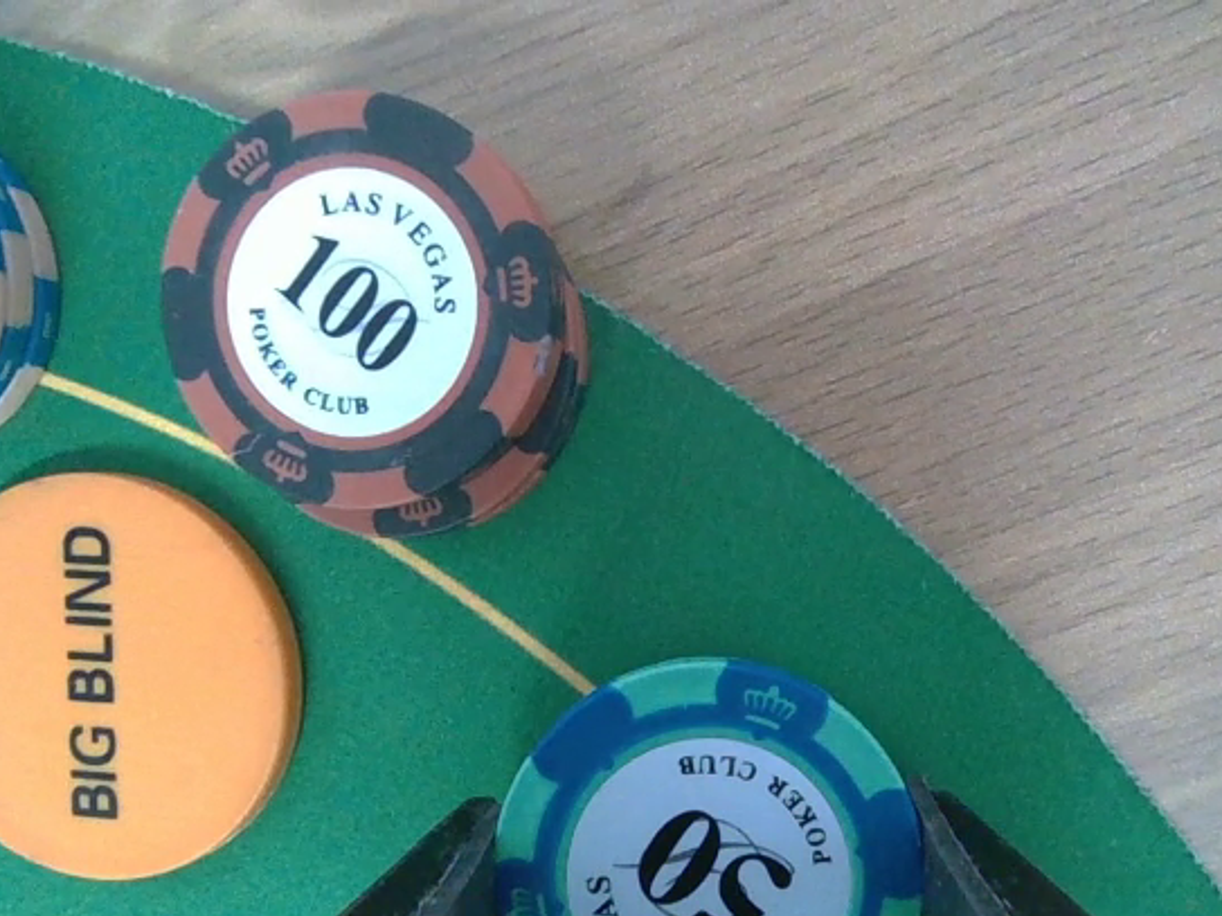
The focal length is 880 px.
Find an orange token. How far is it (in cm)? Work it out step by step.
Location: (142, 685)
Opposite edges: (140, 480), (140, 876)
Apparent size = 876 - 480 = 396 px
Physical size ≈ 4.7 cm
Depth = focal length * physical size / apparent size = 880 * 4.7 / 396 = 10.4 cm
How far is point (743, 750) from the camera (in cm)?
8.2
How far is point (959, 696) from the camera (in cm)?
9.4
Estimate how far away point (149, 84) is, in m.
0.101
